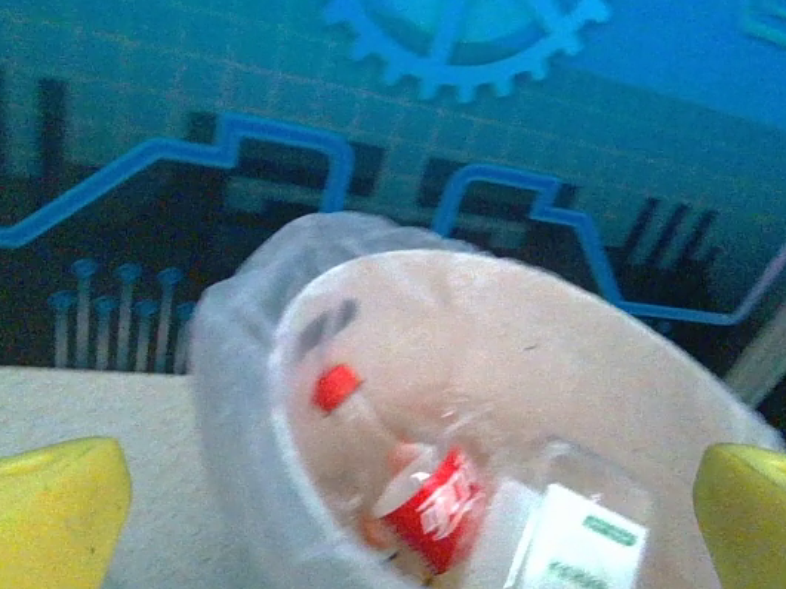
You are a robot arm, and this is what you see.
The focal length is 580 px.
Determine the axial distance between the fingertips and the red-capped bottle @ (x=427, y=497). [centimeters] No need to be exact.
16 cm

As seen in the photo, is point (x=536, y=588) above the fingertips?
no

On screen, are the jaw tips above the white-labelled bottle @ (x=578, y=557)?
yes

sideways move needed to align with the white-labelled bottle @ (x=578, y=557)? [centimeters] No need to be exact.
right: 8 cm

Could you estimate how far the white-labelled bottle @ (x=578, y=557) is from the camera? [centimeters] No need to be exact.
28 cm

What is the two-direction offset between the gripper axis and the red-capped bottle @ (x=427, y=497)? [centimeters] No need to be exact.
right: 1 cm, down: 19 cm

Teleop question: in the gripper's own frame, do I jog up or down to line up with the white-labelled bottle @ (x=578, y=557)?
down

